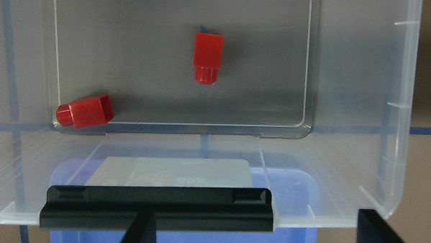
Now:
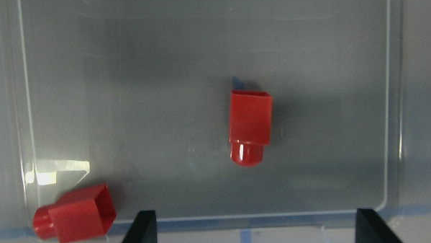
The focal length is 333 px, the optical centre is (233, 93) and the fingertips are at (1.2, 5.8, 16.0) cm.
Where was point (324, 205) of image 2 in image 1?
[260, 120]
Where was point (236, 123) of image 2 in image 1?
[198, 53]
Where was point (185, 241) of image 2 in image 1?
[161, 139]
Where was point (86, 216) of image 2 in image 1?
[94, 109]
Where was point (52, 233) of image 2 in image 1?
[69, 122]
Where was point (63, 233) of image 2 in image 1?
[78, 120]
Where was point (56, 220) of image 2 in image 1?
[73, 110]
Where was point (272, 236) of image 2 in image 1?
[223, 140]
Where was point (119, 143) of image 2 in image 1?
[118, 66]
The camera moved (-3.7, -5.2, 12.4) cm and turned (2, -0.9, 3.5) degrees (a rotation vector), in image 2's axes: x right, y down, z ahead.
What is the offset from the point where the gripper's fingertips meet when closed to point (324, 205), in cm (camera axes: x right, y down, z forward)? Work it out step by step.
In image 1: (260, 120)
Lens distortion: small
With the camera's turn undone = (260, 120) rotated by (-2, 0.9, -3.5) degrees = (267, 130)
Disparity in y = 130 − 205 = -75 px
Pixels from centre = 130 − 93 = 37 px
Depth = (focal length × move down − pixels from centre × move ahead) ÷ disparity = (333 × (-5.2) − 37 × 12.4) ÷ (-75) = (-1731.6 − 458.8) ÷ (-75) = -2190.4 ÷ (-75) = 29.2 cm
Right of the camera = (x − centre x) × depth ÷ focal length = (324 − 233) × 29.2 ÷ 333 = 8.0 cm
Down from the camera = (y − centre y) × depth ÷ focal length = (205 − 93) × 29.2 ÷ 333 = 9.8 cm
From the fingertips = (right, down, depth) − fingertips = (8.0, 9.8, 29.2) − (1.2, 5.8, 16.0) = (6.8, 4.0, 13.2) cm
Would closing now pinch that exact spot? no
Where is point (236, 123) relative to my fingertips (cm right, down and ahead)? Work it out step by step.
In image 1: (198, 53)
Lens distortion: small
With the camera's turn undone = (198, 53) rotated by (-2, 0.9, -3.5) degrees = (201, 67)
Disparity in y = 67 − 123 = -56 px
Pixels from centre = 67 − 93 = -26 px
Depth = (focal length × move down − pixels from centre × move ahead) ÷ disparity = (333 × (-5.2) − (-26) × 12.4) ÷ (-56) = (-1731.6 − (-322.4)) ÷ (-56) = -1409.2 ÷ (-56) = 25.2 cm
Right of the camera = (x − centre x) × depth ÷ focal length = (236 − 233) × 25.2 ÷ 333 = 0.2 cm
Down from the camera = (y − centre y) × depth ÷ focal length = (123 − 93) × 25.2 ÷ 333 = 2.3 cm
From the fingertips = (right, down, depth) − fingertips = (0.2, 2.3, 25.2) − (1.2, 5.8, 16.0) = (-1.0, -3.5, 9.2) cm
Would closing now pinch that exact spot? no
